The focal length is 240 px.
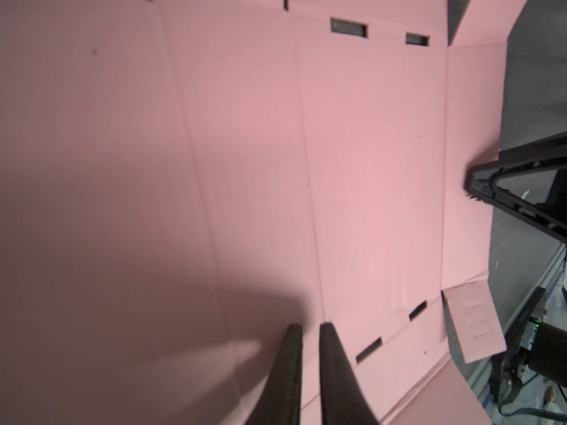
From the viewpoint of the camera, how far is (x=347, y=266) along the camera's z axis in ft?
0.34

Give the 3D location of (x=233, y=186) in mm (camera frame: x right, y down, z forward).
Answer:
(-15, -8, 76)

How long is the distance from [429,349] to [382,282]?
79mm

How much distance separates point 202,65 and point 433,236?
5.49 inches

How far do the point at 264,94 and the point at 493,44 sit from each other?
15.2cm

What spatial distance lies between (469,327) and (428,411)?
0.06m

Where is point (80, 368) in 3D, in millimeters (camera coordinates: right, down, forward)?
(-49, 35, 65)

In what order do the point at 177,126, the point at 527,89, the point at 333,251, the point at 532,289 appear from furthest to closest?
the point at 532,289
the point at 527,89
the point at 333,251
the point at 177,126

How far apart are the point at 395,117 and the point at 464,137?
0.06 m

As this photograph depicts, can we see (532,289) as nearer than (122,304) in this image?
No

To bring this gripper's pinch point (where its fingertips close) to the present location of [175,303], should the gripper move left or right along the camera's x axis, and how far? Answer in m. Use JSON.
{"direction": "left", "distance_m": 0.041}

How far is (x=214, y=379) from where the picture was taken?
0.08 m

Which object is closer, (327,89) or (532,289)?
(327,89)

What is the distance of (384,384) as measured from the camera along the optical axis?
0.13 m

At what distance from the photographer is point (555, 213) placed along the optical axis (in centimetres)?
11.7

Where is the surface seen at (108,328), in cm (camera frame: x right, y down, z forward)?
(-4.4, 2.7, 6.6)

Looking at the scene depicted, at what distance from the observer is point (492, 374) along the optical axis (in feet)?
0.87

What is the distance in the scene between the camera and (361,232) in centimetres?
10.5

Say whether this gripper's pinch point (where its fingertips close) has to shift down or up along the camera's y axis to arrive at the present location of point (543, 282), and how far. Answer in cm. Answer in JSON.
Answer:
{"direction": "down", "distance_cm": 6.6}

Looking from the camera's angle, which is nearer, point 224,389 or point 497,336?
point 224,389

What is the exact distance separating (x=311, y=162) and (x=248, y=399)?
85 mm

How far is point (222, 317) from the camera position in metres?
0.08

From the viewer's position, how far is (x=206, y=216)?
7.3 cm

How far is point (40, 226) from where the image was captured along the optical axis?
0.189 feet

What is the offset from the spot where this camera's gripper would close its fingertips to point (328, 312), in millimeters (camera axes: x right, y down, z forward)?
(10, -7, 6)

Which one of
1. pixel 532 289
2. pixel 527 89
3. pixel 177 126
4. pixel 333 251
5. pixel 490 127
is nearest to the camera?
pixel 177 126

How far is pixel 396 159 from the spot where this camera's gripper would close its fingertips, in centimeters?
8.4
